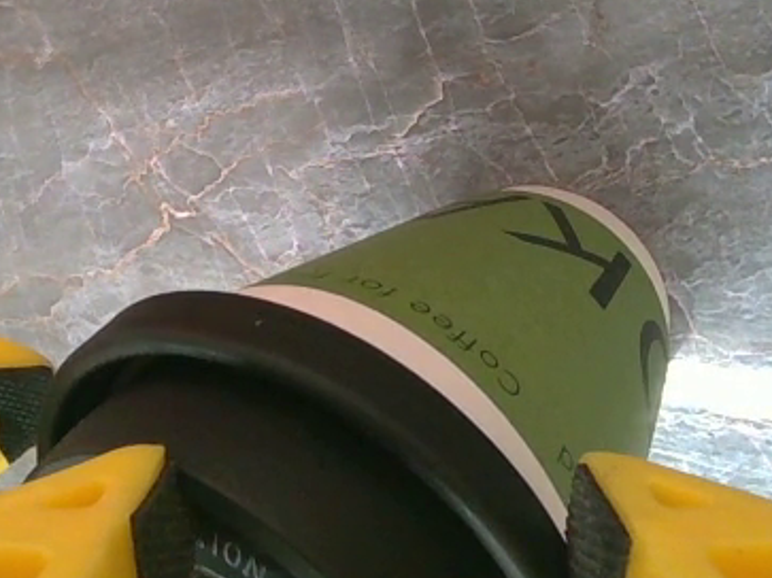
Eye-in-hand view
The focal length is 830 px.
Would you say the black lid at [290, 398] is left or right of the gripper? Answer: left
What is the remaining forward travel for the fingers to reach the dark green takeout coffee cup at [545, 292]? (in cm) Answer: about 4.8 centimeters
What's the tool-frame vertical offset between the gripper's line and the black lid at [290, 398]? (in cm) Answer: up: 0.5 centimeters
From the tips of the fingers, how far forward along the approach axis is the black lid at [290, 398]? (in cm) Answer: about 0.9 centimeters
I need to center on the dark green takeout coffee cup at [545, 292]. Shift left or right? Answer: right
